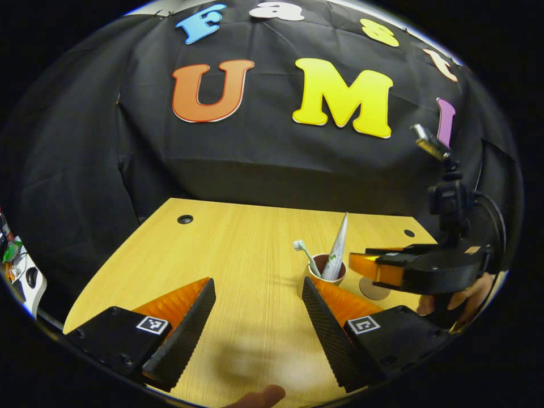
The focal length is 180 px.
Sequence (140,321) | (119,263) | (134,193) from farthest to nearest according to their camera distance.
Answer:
(134,193)
(119,263)
(140,321)

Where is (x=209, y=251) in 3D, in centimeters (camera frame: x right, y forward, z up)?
(-15.4, 41.4, -13.4)

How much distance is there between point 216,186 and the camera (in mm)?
618

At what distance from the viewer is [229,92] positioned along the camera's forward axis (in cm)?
47.7

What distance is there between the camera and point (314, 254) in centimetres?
46.2

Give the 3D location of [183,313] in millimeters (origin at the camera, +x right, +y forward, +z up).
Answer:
(-55, 84, -79)

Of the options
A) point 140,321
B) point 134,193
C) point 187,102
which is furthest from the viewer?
point 134,193

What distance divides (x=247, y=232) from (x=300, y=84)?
56.4cm

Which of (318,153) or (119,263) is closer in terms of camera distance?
(119,263)

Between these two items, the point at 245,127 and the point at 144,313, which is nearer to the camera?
the point at 144,313

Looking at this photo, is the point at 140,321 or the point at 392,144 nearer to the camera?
the point at 140,321

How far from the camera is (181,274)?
0.33 meters

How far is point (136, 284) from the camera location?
0.27m

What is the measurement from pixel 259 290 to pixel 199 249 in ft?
0.63

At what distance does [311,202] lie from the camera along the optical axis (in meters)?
0.64

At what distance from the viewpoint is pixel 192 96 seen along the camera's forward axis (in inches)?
18.61

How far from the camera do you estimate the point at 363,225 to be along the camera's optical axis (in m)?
0.59

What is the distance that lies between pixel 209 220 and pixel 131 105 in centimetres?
60.9

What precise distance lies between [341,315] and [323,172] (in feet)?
1.79

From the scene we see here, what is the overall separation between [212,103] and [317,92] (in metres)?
0.35

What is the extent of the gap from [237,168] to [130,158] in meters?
0.45

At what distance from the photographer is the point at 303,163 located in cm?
57.1

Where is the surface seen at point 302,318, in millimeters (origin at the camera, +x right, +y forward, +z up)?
(60, 270, -240)
